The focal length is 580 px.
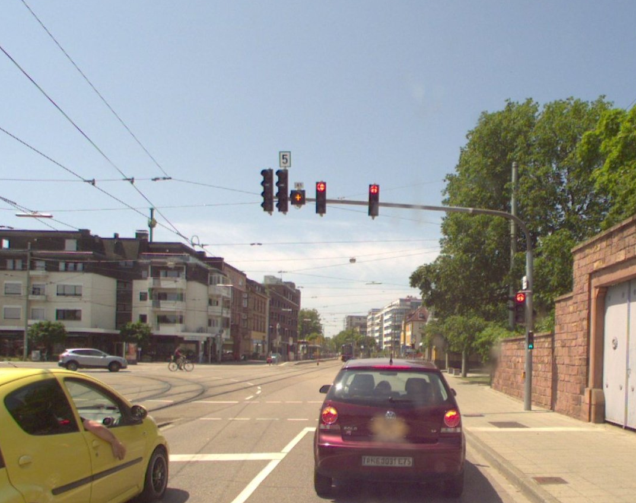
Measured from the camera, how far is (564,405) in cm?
1317

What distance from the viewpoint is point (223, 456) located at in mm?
8119

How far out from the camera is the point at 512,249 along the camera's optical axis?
81.3 ft

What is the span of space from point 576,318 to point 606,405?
7.34 ft

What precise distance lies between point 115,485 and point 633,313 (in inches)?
374

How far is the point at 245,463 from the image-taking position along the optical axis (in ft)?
25.1

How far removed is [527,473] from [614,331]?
601 cm

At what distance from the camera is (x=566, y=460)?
22.9 ft

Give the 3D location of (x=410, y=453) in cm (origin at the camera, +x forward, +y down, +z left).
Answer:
(555, 202, -94)

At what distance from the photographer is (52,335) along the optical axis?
63.4 m

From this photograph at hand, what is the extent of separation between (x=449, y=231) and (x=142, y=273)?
191 feet

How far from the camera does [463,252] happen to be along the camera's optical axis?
2453 centimetres

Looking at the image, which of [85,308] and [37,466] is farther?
[85,308]

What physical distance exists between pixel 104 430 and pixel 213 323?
7490cm

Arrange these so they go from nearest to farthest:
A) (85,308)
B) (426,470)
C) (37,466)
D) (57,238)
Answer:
(37,466), (426,470), (85,308), (57,238)

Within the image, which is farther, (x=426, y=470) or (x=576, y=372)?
(x=576, y=372)

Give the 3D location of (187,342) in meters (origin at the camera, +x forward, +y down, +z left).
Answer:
(74.88, 11.68, 16.38)

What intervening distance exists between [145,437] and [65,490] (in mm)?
1510

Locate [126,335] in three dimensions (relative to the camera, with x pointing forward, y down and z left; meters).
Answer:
(68.05, 9.75, 21.73)

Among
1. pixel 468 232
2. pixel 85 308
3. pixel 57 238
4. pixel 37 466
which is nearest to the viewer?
pixel 37 466

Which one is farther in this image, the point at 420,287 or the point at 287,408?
the point at 420,287

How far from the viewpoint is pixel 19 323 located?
68831mm

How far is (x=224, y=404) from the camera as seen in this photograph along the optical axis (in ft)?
54.9
